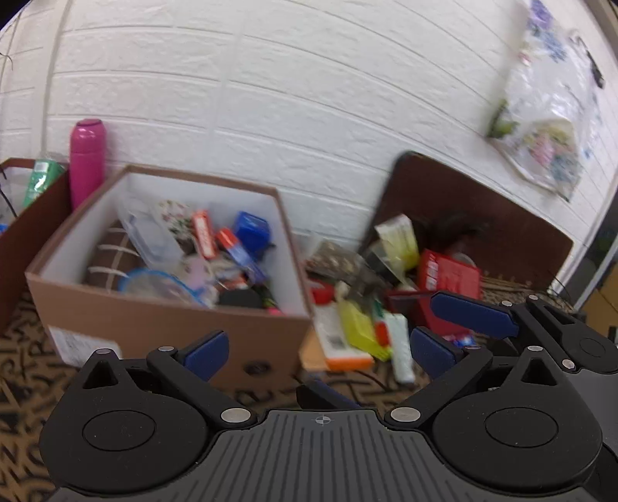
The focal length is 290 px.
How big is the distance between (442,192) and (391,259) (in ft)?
0.565

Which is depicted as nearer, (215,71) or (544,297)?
(215,71)

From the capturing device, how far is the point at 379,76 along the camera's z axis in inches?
15.48

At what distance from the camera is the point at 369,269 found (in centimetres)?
44.0

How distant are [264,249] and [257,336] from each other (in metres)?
0.235

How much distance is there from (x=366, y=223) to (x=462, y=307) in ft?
1.387

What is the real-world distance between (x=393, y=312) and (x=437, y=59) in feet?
1.474

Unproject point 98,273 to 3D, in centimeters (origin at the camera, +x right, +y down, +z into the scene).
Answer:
(-24.8, 1.3, 25.4)

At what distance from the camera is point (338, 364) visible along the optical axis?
0.334 m

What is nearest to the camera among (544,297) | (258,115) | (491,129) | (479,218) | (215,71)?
(215,71)

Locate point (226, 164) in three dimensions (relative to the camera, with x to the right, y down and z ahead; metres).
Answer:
(-0.151, -0.156, 0.428)

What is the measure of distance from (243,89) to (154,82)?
0.466 feet

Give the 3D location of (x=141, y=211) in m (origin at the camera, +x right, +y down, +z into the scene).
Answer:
(-0.226, -0.065, 0.312)

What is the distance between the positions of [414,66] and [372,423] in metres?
0.518

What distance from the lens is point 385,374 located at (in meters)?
0.361

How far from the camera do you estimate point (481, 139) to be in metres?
0.497

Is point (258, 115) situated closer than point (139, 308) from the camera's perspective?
No

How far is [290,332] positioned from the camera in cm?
23.7

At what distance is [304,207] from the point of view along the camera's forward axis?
0.506 m

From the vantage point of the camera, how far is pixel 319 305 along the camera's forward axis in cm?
40.7

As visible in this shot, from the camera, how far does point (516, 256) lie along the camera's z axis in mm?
703

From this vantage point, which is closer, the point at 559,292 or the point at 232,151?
the point at 232,151

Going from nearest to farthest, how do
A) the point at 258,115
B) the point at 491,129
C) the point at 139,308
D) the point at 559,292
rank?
the point at 139,308 → the point at 258,115 → the point at 491,129 → the point at 559,292
